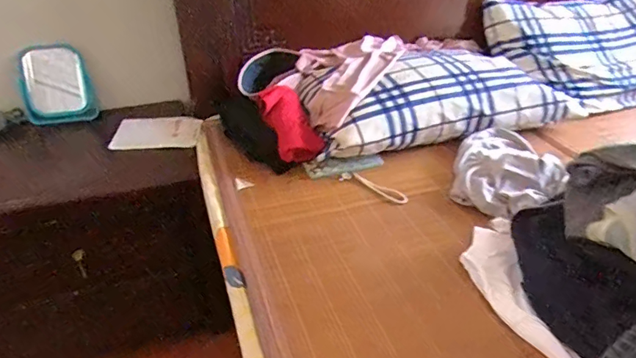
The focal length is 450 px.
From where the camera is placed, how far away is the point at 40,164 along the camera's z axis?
1.000 metres

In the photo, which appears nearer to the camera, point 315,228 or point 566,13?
point 315,228

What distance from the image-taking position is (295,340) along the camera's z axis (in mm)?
592

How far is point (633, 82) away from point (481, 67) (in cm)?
45.3

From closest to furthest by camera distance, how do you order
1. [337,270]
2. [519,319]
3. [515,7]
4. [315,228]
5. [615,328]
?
[615,328] → [519,319] → [337,270] → [315,228] → [515,7]

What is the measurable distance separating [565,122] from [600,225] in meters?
0.515

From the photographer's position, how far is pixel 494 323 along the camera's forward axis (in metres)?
0.603

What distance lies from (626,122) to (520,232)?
620 mm

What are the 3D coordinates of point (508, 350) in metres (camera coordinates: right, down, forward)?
(0.240, 0.216, 0.571)

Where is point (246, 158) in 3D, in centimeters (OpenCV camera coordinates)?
(-15.2, -4.3, 96.2)

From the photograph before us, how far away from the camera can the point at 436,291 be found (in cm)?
64.8

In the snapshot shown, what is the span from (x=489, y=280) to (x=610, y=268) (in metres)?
0.154

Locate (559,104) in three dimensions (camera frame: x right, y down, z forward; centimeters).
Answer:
(54.1, -16.6, 101.7)

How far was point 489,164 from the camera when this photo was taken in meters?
0.867

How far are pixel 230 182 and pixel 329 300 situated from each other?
0.345 meters

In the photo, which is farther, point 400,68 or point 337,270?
point 400,68

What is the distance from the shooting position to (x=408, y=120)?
0.912 meters

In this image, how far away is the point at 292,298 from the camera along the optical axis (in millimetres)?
648

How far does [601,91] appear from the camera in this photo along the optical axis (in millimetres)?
1133

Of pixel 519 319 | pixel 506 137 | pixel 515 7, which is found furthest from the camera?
pixel 515 7

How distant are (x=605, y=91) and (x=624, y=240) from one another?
0.722 m

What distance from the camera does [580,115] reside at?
3.500ft

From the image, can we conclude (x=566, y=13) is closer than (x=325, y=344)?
No
